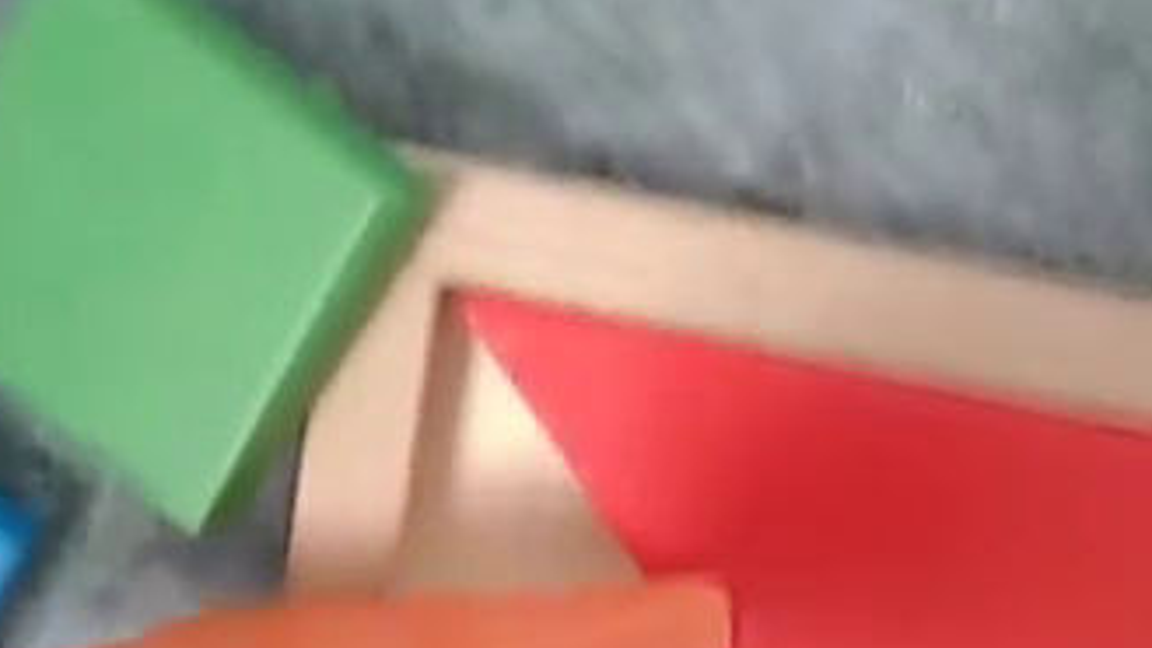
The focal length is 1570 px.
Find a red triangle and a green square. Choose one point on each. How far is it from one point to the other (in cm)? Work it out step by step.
Red triangle: pixel (954, 569), depth ~ 14.6 cm
Green square: pixel (162, 232), depth ~ 13.3 cm
Difference across the image ~ 7.5 cm
Depth difference = 14.6 - 13.3 = 1.3 cm
Total distance = sqrt(difference across the image**2 + depth difference**2) = sqrt(7.5**2 + 1.3**2) = 7.6 cm
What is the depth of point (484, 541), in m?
0.15
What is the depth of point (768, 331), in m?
0.14
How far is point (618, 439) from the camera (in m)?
0.14
